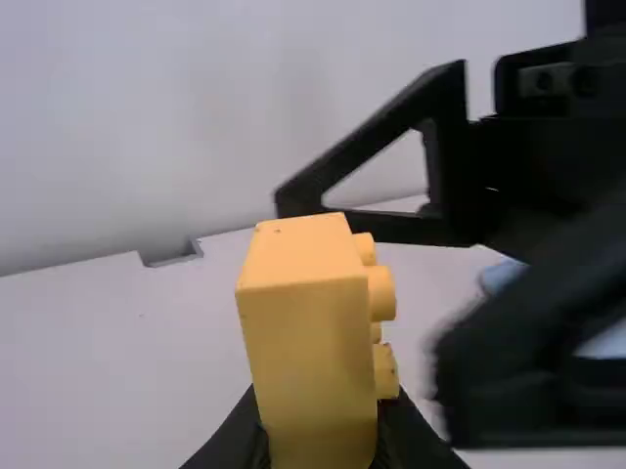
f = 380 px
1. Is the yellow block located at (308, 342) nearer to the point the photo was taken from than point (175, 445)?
Yes.
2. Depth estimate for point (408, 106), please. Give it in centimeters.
I'd estimate 12.1 centimeters.
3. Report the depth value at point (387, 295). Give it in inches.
2.6 inches, roughly.
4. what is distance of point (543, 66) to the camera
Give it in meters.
I'd estimate 0.120 meters.
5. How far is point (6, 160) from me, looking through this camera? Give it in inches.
That's 12.6 inches.
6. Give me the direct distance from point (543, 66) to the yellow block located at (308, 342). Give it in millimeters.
It comes to 119 millimeters.
